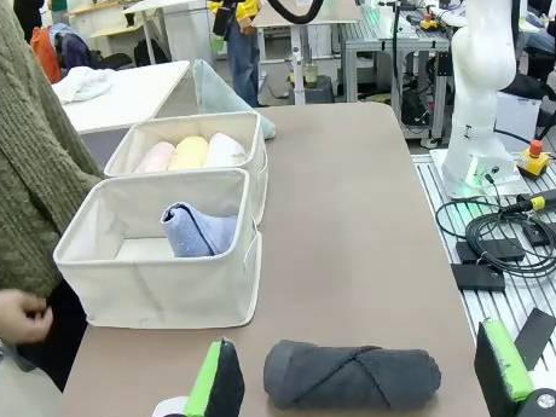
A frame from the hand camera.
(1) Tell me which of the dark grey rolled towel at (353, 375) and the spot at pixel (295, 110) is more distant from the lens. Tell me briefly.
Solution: The spot at pixel (295, 110), I'd say.
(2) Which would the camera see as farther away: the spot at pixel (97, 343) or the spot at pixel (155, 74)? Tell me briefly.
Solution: The spot at pixel (155, 74).
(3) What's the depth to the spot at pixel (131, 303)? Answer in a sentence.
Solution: Its depth is about 61.2 cm.
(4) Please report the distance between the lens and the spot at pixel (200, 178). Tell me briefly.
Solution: 73.2 cm or so.
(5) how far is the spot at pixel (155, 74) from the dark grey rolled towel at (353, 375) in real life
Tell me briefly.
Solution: Roughly 153.7 cm.
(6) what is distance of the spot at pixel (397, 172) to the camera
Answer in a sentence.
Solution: The depth is 91.5 cm.
